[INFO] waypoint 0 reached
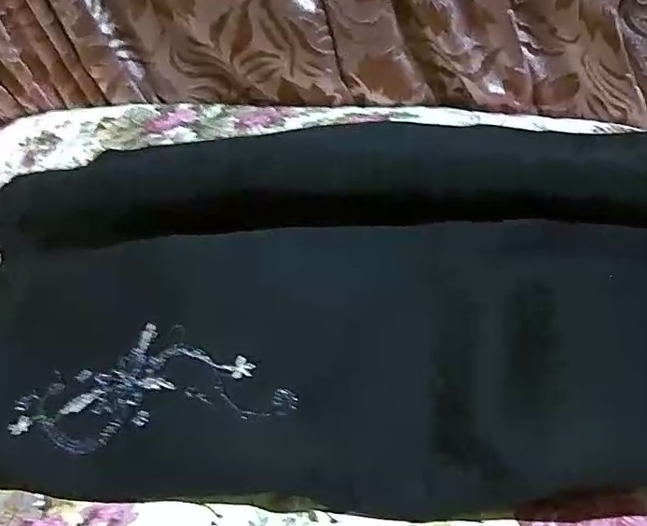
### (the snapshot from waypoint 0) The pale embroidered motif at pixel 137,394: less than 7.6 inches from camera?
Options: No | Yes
No

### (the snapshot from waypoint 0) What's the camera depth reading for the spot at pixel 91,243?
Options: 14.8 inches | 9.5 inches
14.8 inches

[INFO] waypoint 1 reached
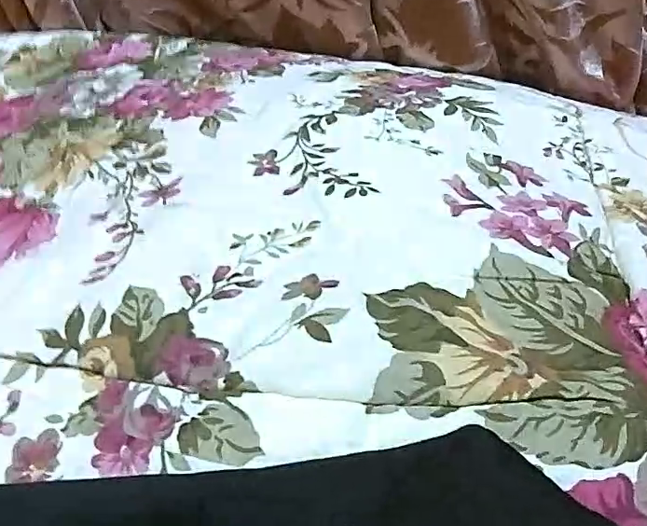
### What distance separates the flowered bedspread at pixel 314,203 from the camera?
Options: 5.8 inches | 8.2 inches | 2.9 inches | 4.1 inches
8.2 inches

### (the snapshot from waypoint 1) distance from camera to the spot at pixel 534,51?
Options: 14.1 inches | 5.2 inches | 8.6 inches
14.1 inches

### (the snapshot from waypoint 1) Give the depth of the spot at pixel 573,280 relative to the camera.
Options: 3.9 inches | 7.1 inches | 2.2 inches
7.1 inches

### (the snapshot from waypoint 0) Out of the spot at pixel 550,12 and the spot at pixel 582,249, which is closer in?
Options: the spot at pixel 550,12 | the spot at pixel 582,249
the spot at pixel 582,249

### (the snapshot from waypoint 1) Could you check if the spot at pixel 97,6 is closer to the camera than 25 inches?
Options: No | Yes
Yes

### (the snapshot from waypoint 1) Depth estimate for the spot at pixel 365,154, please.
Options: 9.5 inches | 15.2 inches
9.5 inches

